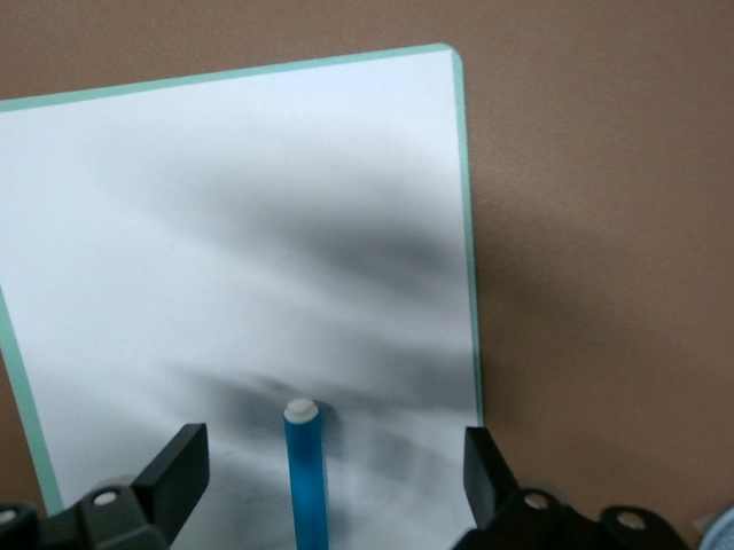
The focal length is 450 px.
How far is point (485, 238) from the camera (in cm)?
18.7
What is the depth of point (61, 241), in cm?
19.7
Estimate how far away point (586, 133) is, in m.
0.177
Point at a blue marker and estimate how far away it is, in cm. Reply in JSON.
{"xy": [304, 476], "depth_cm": 19.9}
